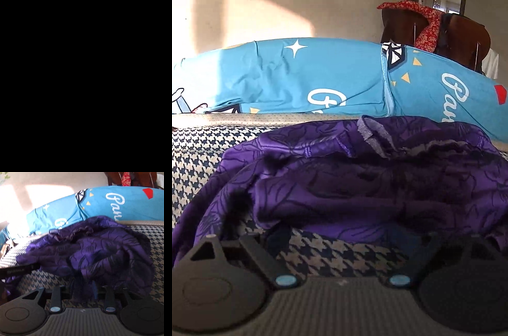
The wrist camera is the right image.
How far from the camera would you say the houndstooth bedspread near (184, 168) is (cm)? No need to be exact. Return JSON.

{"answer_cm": 26}

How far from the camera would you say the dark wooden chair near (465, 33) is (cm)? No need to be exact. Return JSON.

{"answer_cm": 74}

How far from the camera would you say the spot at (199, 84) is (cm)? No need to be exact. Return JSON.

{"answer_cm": 34}

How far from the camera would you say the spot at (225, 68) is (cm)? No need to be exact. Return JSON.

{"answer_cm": 34}

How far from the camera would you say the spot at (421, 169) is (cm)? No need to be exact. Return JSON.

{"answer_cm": 21}

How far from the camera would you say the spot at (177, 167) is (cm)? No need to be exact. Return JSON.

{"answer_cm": 26}

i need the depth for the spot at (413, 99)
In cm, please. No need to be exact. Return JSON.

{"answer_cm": 38}

